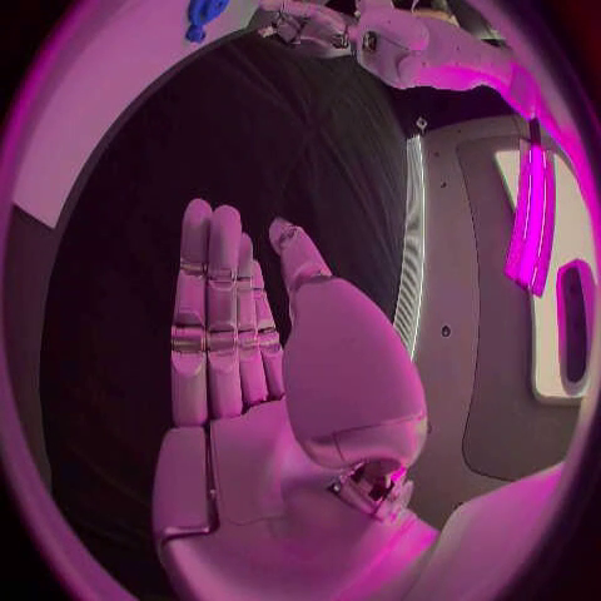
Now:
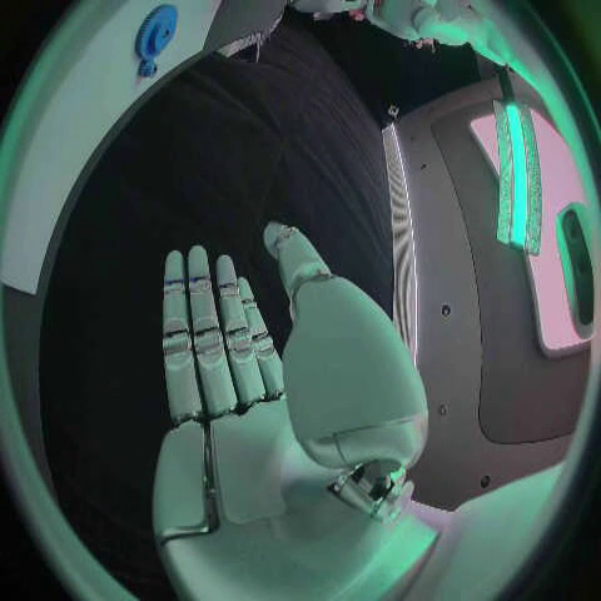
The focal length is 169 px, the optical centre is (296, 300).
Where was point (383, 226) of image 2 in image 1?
[396, 235]
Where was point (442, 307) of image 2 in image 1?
[442, 327]
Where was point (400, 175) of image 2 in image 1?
[419, 189]
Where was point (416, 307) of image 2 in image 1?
[417, 322]
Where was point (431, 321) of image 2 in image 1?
[430, 339]
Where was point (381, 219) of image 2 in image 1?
[394, 229]
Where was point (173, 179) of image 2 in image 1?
[197, 150]
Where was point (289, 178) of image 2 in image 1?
[311, 170]
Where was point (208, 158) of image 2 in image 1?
[234, 135]
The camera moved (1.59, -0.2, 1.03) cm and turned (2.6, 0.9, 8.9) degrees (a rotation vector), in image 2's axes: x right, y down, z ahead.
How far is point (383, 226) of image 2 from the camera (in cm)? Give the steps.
In image 1: (396, 235)
Lens distortion: too large to triangulate
Depth ≈ 127.6 cm
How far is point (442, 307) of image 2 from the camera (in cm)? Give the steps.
In image 1: (442, 327)
Lens distortion: too large to triangulate
Depth ≈ 119.7 cm
